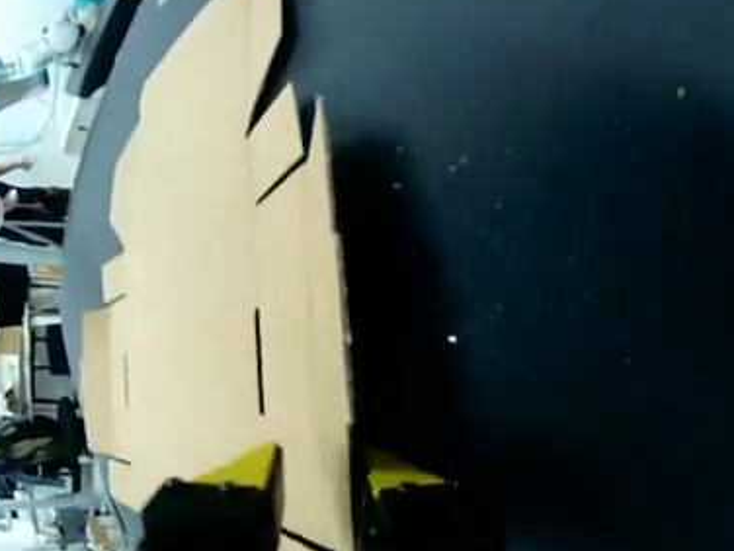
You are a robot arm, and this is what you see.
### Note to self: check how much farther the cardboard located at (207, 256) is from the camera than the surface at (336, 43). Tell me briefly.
by 1.2 inches

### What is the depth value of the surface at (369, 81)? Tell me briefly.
That's 5.8 inches.

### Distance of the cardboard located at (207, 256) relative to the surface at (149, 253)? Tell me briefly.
Estimated: 3.5 inches.

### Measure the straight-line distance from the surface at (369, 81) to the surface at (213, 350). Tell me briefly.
It comes to 5.5 inches.

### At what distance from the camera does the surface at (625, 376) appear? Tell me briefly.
3.2 inches from the camera.

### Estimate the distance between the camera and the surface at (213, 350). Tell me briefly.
Somewhere near 7.2 inches.

